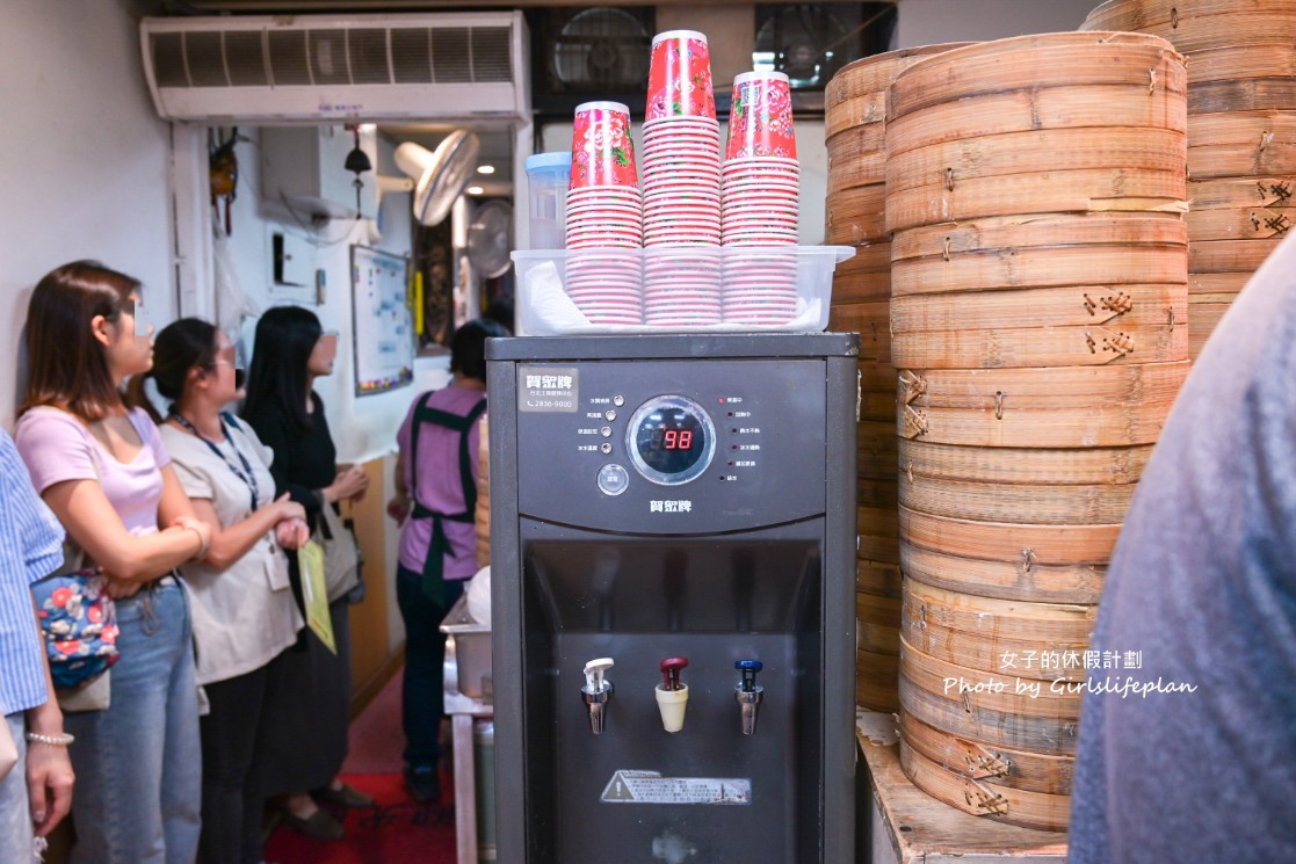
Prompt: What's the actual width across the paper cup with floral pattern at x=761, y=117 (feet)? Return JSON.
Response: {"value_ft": 0.2}

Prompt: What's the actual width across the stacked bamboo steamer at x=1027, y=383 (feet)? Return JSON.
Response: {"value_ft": 0.9}

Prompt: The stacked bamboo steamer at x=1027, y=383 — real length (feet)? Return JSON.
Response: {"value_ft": 2.6}

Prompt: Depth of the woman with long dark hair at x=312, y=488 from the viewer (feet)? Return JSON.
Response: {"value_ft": 11.2}

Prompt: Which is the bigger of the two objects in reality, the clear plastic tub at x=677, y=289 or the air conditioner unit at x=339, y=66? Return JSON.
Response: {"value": "air conditioner unit"}

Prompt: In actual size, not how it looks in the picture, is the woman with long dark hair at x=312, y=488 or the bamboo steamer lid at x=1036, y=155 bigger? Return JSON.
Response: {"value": "woman with long dark hair"}

